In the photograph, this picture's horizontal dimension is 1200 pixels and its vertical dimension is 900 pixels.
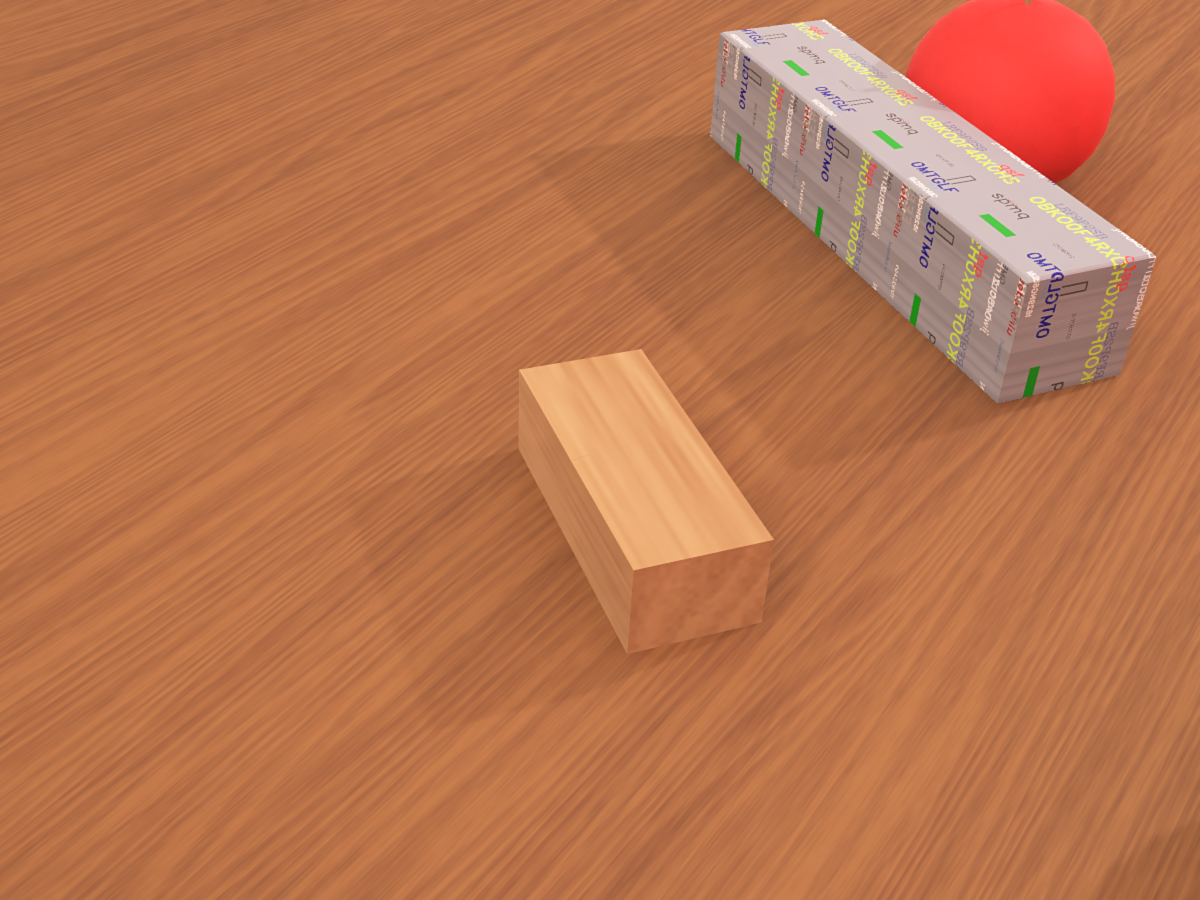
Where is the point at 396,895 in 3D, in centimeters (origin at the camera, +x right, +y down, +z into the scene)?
(-3.8, 8.3, 27.6)

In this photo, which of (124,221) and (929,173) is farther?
(124,221)

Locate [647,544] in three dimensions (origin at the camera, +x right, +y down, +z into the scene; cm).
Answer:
(1.0, 2.1, 32.1)

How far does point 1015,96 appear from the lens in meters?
0.47

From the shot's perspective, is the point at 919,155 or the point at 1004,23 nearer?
the point at 919,155

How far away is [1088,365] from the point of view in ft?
1.37

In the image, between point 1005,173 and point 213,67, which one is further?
point 213,67

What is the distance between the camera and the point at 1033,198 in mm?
426

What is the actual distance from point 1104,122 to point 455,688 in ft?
1.00

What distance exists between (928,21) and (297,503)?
0.41 metres

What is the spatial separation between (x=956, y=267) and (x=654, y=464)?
0.416ft

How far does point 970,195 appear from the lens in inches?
16.78

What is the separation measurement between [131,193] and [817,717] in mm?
302

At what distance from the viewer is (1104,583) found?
355 mm

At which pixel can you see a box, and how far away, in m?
[931,210], 0.422 m

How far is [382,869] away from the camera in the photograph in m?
0.28

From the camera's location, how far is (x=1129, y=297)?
0.41 m

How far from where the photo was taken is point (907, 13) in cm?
65.3
